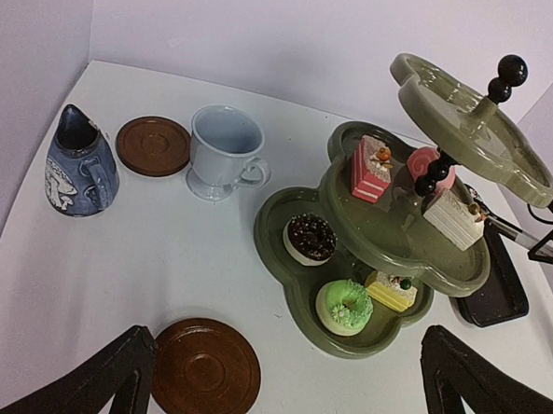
Counting sideways only, which of the green doughnut or the white mug sits farther from the left side of the frame? the green doughnut
If a person described the green doughnut as being to the left of the white mug here, did they make an error? yes
Suppose the image is a map with north at the bottom. Is the green doughnut north of the white mug? yes
When handing tools across in bottom-to-top image order, which of the white mug or the green doughnut passes over first? the green doughnut
